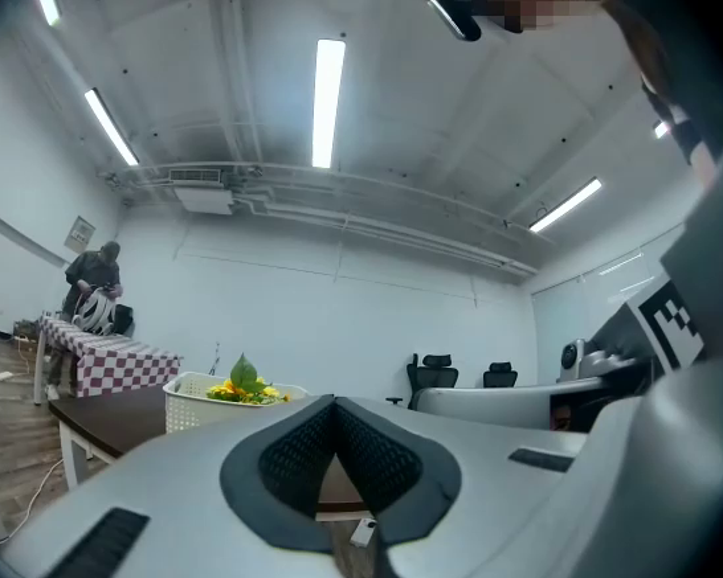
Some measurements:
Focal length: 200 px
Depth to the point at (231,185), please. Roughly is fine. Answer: 2.2 metres
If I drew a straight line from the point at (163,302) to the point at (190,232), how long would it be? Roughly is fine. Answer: 1.2 metres
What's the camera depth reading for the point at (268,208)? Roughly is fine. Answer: 2.3 metres
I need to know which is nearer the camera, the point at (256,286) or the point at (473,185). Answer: the point at (256,286)
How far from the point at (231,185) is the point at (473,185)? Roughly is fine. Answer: 3.7 metres
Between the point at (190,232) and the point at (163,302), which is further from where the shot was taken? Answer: the point at (190,232)
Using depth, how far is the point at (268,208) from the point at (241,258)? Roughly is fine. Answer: 0.8 metres
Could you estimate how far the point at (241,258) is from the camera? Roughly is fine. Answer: 2.5 metres
